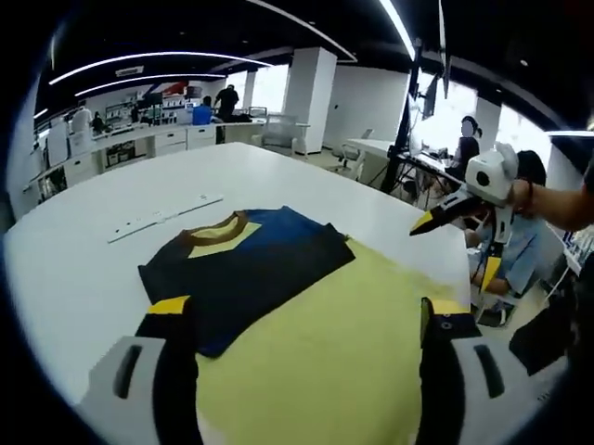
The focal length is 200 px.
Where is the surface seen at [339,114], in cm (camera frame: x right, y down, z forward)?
(88.5, -276.3, 462.7)

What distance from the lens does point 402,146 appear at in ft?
2.512

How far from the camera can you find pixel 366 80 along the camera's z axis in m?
3.886

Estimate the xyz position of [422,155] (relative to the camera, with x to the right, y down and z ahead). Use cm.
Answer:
(58.2, -31.6, 81.5)

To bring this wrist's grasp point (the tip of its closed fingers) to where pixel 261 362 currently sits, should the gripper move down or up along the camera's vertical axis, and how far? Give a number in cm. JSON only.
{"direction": "down", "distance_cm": 9.5}

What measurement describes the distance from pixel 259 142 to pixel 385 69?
383.8 centimetres

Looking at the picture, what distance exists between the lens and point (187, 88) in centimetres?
351.6

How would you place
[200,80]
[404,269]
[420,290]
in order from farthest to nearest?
[200,80], [404,269], [420,290]

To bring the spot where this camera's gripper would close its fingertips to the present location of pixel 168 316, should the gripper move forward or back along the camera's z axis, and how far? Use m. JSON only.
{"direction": "back", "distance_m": 0.053}

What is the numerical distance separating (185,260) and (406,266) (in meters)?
0.373

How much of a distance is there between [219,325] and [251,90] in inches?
270.01

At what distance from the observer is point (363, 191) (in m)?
0.612

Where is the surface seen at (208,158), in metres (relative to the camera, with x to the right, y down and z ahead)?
(-0.400, -0.249, 0.708)

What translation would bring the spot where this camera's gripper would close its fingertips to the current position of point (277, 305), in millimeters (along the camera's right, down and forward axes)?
(-31, 55, 97)

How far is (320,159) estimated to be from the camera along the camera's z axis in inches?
158.52

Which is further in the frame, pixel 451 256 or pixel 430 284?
pixel 451 256

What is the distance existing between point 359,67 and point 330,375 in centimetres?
566.6

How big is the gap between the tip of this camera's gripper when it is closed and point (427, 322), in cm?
8.1

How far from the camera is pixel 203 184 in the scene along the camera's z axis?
0.487 metres

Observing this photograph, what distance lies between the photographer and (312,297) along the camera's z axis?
0.242 metres

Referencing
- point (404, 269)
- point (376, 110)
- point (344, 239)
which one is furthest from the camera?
point (376, 110)

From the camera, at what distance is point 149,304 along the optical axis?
17.2cm

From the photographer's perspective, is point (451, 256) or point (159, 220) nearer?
point (159, 220)

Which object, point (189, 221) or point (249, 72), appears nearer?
point (189, 221)

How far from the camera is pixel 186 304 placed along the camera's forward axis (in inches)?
3.42

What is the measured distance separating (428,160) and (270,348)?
0.821 metres

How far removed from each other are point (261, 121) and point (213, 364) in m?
3.039
